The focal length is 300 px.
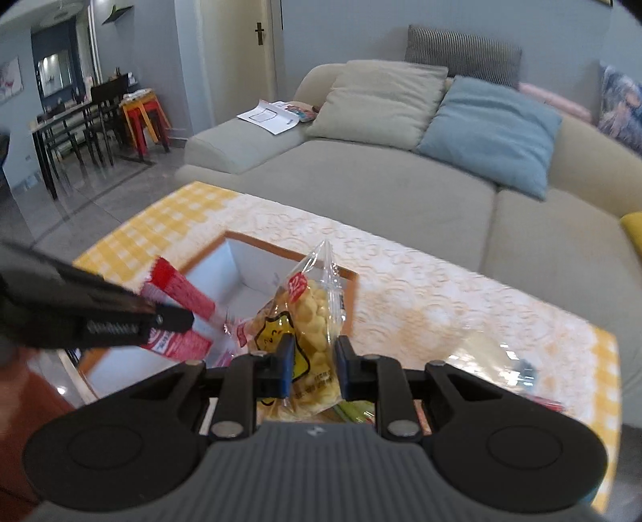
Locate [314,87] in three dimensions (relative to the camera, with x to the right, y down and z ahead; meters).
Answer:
(-0.012, -0.849, 1.213)

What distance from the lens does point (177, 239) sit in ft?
2.031

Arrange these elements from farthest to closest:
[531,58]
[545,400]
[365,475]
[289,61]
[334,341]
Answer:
[289,61], [531,58], [545,400], [334,341], [365,475]

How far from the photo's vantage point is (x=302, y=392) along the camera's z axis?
13.3 centimetres

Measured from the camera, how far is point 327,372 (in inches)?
5.26

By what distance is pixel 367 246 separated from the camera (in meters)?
0.574

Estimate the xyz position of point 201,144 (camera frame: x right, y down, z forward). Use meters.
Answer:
(-0.406, -0.440, 0.932)

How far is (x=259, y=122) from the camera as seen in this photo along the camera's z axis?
103.2 centimetres

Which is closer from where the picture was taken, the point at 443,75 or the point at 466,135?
the point at 466,135

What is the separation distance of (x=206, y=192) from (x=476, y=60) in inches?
44.12

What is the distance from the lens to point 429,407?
80 mm

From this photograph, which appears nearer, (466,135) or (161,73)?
(466,135)

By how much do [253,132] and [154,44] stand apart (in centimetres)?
203.4

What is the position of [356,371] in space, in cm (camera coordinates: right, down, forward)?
(1.3, 3.4, 9.7)

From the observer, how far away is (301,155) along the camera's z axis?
928 mm

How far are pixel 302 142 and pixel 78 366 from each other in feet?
3.384

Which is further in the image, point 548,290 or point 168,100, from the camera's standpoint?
point 168,100

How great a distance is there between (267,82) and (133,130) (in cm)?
142.2

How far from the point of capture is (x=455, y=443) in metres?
0.049

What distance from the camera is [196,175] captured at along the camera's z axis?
920mm

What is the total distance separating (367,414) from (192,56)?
8.550 feet

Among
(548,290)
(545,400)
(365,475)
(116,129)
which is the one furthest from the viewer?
(116,129)

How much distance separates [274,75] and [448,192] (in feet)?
8.859
